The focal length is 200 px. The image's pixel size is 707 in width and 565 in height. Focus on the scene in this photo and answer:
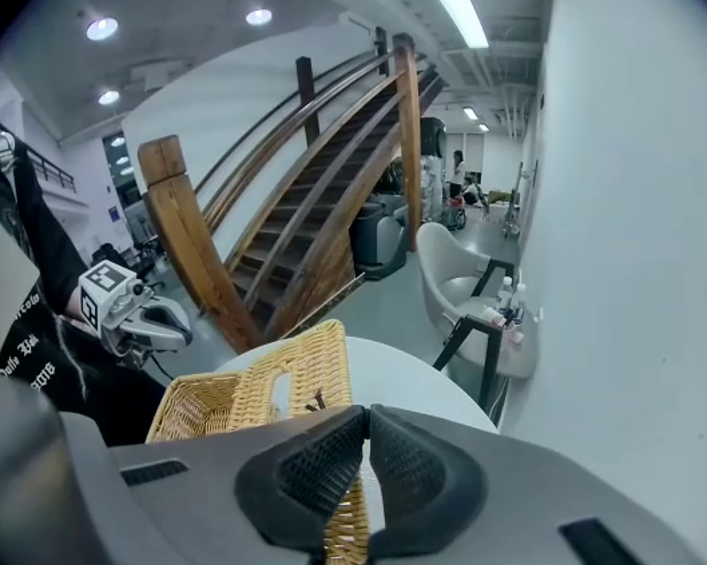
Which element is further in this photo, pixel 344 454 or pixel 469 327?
pixel 469 327

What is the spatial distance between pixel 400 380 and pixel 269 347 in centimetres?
24.8

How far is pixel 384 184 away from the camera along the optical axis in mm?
2429

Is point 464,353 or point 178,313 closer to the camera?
point 178,313

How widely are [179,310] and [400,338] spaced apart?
1.324 m

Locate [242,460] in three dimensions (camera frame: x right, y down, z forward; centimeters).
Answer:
(-3.6, 5.4, 4.5)

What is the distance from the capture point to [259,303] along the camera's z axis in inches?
55.92

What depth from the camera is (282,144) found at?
2.382 meters

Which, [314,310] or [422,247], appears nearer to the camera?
[422,247]

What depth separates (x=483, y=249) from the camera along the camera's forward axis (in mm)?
2444

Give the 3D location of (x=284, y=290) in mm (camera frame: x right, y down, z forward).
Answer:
(-491, 51, 1404)

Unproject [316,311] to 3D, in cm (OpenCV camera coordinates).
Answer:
(-29.6, 22.8, 157.3)

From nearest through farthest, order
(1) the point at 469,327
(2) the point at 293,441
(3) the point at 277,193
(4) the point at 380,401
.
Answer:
(2) the point at 293,441
(4) the point at 380,401
(1) the point at 469,327
(3) the point at 277,193

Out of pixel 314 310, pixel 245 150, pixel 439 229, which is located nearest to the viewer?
pixel 439 229

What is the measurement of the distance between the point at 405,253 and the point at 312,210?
3.524ft

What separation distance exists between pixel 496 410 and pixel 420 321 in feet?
2.805

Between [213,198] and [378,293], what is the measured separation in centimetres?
204.2

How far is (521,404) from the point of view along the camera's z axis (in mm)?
522

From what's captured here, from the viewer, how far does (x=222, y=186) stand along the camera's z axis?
6.512 feet

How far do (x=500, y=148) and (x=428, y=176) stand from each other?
3.059 m

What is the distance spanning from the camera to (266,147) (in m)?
0.896

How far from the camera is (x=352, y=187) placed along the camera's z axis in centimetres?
159.2

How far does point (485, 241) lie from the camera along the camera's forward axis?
104.95 inches
